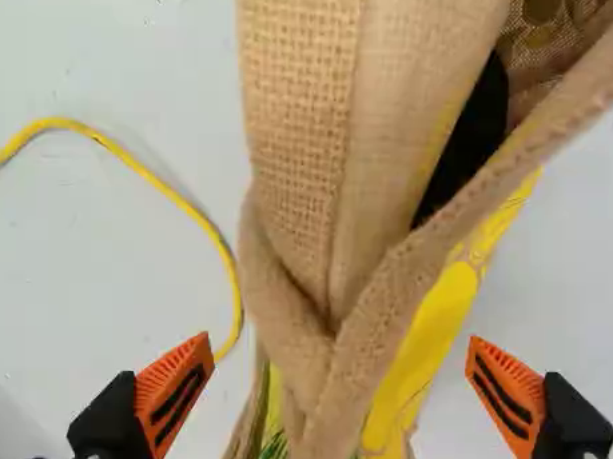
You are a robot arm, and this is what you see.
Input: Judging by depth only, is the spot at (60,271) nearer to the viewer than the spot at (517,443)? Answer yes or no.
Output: No.
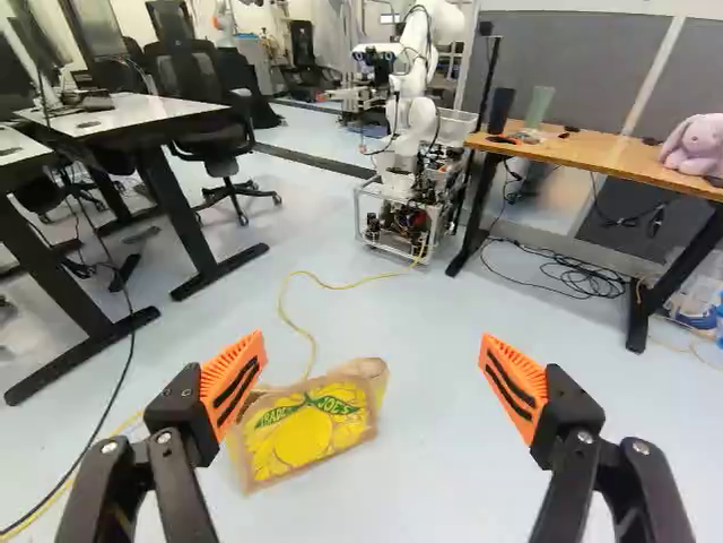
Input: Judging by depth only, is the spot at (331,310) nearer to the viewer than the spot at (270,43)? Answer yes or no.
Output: Yes.
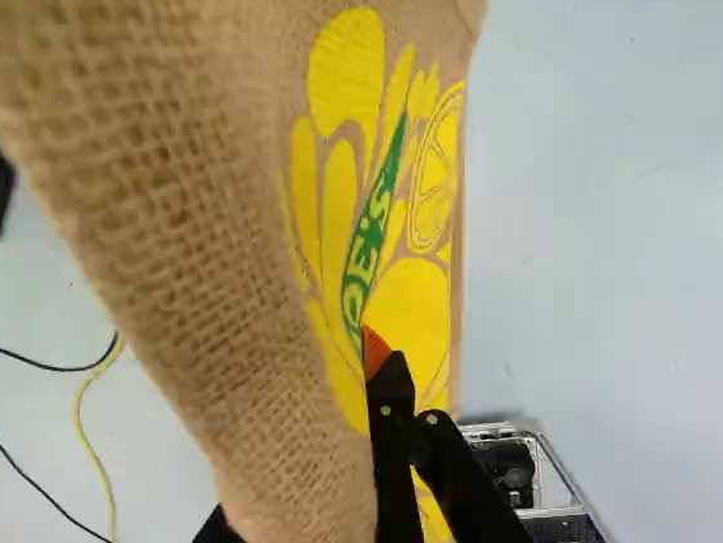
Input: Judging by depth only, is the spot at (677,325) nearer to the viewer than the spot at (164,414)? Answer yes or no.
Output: Yes.
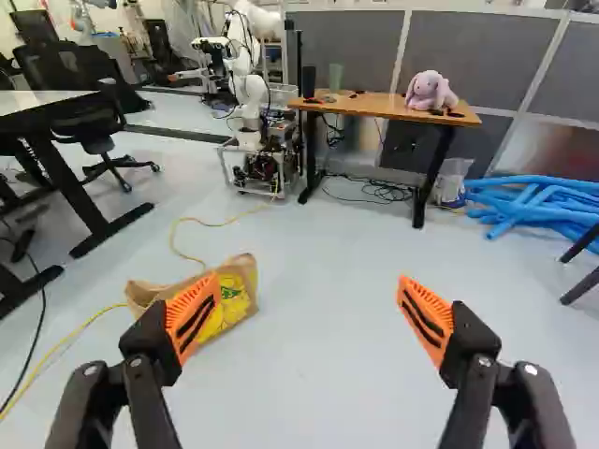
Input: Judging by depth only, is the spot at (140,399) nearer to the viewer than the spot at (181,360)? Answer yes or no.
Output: Yes.
